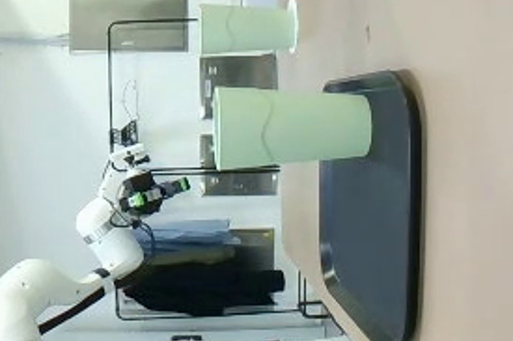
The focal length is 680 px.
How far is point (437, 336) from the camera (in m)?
0.520
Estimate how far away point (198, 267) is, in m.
4.409
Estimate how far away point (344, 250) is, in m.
0.785
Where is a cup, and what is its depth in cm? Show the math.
Position in the image: (263, 127)
Opposite edges: (292, 92), (292, 161)
Apparent size = 161 - 92 = 69 px
Physical size ≈ 6.9 cm
Depth = focal length * physical size / apparent size = 680 * 6.9 / 69 = 68.0 cm
